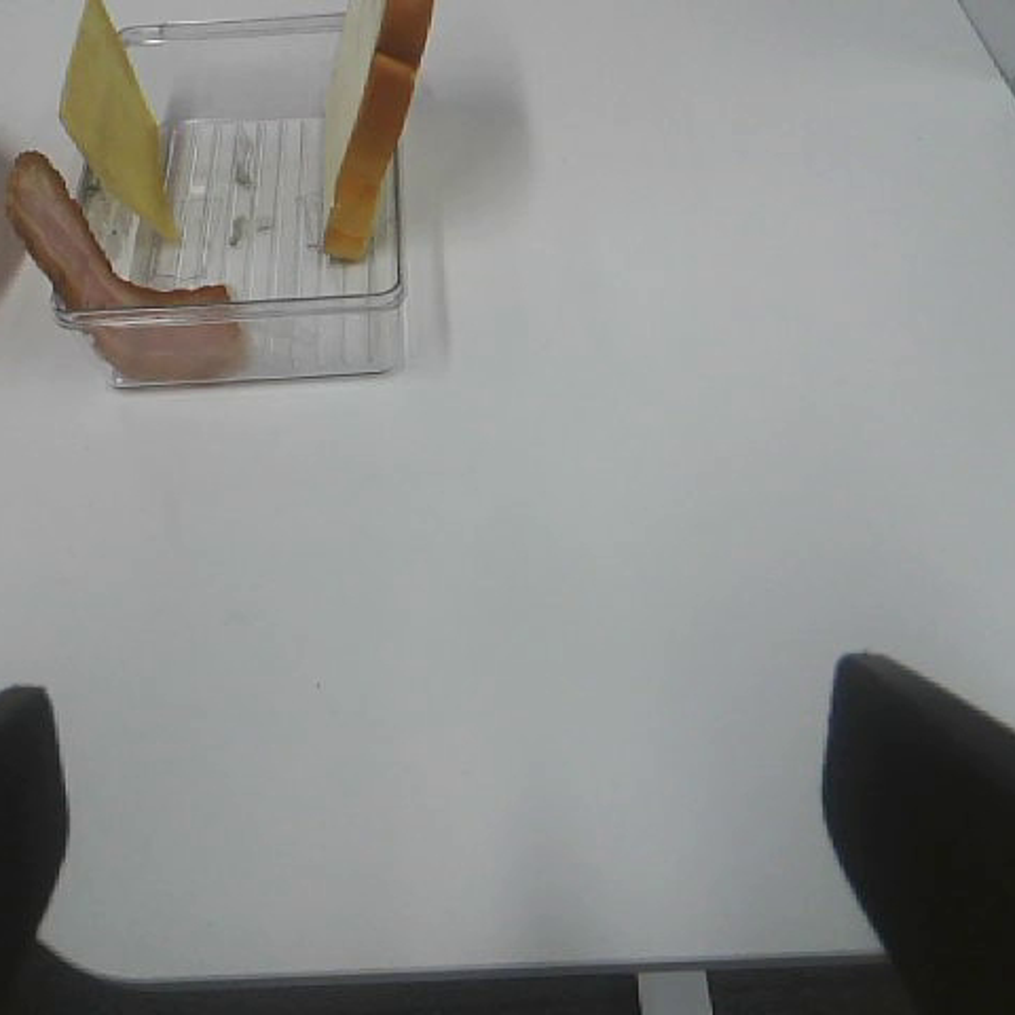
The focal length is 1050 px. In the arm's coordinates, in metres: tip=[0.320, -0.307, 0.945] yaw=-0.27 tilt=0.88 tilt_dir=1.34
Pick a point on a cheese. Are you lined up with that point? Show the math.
Cheese: at (117, 119)
Where the gripper would land if lowered vertically: (442, 942)
Offset right in the image ≈ -0.140 m
Offset up in the image ≈ 0.333 m
Image right, in the arm's axes = (cos(yaw), sin(yaw)) = (cos(-0.27), sin(-0.27)) = (0.964, -0.267)
Image up, in the arm's axes = (-sin(yaw), cos(yaw)) = (0.267, 0.964)
Move = offset right × image right + offset up × image up = -0.140 × (0.964, -0.267) + 0.333 × (0.267, 0.964) = (-0.046, 0.358) m
New position = tip + move = (0.320, -0.307) + (-0.046, 0.358) = (0.274, 0.051) m
Distance to move = √((-0.046)² + 0.358²) = 0.361 m
Lined up (within 0.02 m)? 0.361 ≥ 0.02, so no
